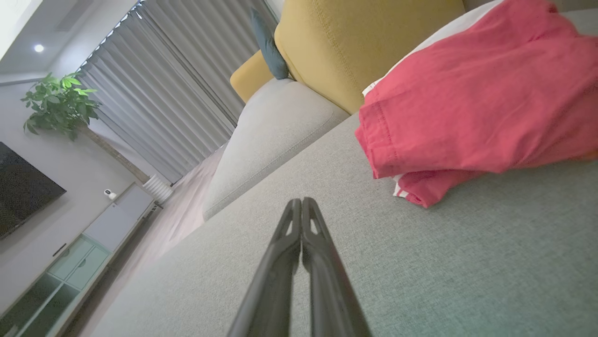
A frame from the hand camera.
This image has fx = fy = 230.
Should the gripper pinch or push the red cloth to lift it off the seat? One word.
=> Pinch
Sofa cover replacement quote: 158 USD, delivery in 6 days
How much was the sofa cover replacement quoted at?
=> 158 USD
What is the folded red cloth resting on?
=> the grey sofa seat
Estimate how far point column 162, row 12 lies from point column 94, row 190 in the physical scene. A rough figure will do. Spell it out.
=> Two hundred forty-seven centimetres.
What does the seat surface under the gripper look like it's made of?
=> It looks like a woven grey fabric.
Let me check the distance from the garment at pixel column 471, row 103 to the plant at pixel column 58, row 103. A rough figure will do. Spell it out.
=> Three hundred eighty-nine centimetres.
